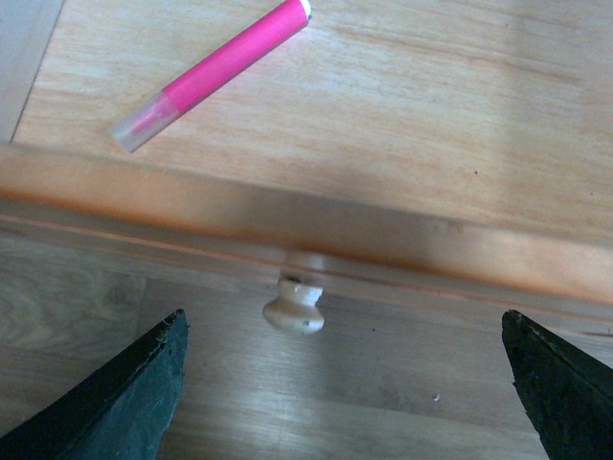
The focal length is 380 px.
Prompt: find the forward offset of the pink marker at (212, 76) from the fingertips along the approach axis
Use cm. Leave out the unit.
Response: 14.3

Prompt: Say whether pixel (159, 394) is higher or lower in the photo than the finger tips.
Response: Lower

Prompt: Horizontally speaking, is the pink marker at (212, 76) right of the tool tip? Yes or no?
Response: No

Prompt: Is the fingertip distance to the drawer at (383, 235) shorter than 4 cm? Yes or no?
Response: Yes

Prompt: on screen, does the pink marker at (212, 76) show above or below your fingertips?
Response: Above

